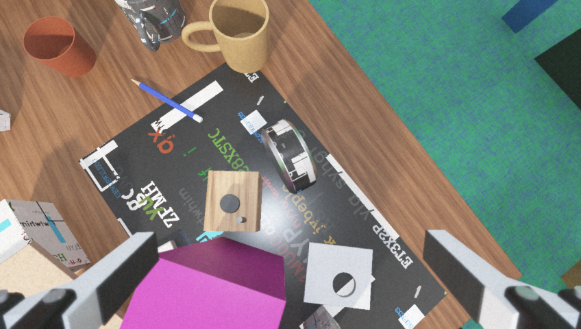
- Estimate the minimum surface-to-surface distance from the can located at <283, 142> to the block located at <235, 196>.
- approx. 22 millimetres
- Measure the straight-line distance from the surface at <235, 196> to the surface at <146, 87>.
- approx. 216 millimetres
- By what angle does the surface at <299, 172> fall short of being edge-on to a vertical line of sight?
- approx. 52 deg
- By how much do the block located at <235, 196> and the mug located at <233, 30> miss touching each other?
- approx. 151 millimetres
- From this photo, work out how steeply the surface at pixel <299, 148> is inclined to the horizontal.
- approx. 7 deg
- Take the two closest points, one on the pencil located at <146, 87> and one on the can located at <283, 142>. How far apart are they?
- approx. 94 millimetres
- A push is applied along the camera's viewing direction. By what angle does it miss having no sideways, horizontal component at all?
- approx. 12 deg
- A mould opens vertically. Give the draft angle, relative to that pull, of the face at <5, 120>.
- approx. 0 deg
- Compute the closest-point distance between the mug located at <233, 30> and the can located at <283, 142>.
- approx. 97 millimetres
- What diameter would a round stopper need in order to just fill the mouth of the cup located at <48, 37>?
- approx. 60 millimetres
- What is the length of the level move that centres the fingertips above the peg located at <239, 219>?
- approx. 45 millimetres
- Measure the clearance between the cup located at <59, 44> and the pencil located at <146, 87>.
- approx. 60 millimetres
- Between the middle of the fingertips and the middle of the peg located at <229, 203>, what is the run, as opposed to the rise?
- approx. 64 millimetres
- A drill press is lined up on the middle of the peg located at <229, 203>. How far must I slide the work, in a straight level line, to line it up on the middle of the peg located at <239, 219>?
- approx. 22 millimetres
